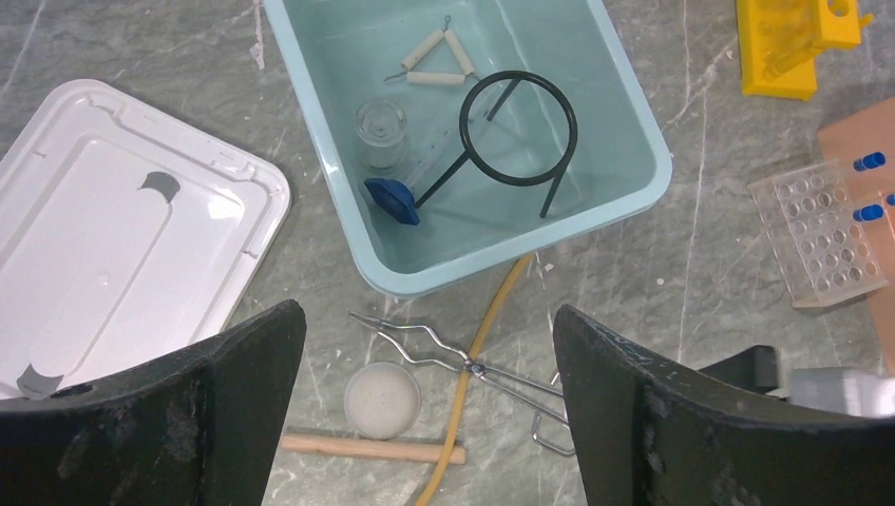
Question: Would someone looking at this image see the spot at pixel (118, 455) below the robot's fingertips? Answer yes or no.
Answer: Yes.

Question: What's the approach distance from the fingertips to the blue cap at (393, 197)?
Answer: The blue cap at (393, 197) is 19.5cm ahead.

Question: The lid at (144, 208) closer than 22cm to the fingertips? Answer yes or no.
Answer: no

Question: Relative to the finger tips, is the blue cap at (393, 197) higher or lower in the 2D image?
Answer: The blue cap at (393, 197) is higher in the 2D image.

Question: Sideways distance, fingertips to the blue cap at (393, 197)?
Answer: My estimate is 4.0cm left.

